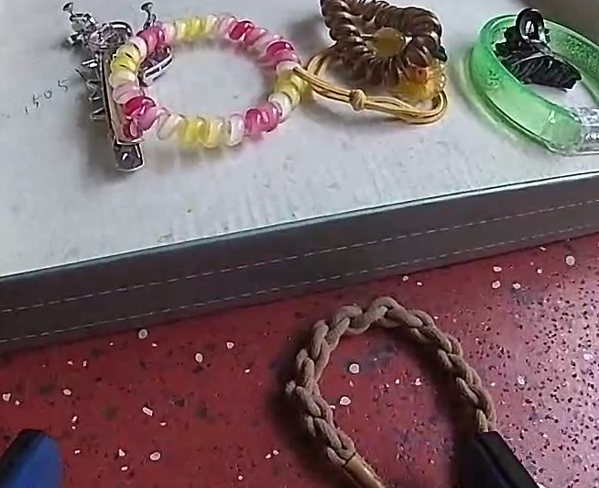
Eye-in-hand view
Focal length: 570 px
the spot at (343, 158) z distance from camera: 18 cm
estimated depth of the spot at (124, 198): 16 cm
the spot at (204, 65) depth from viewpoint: 20 cm
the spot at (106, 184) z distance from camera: 16 cm
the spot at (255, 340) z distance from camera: 14 cm
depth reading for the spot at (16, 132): 18 cm
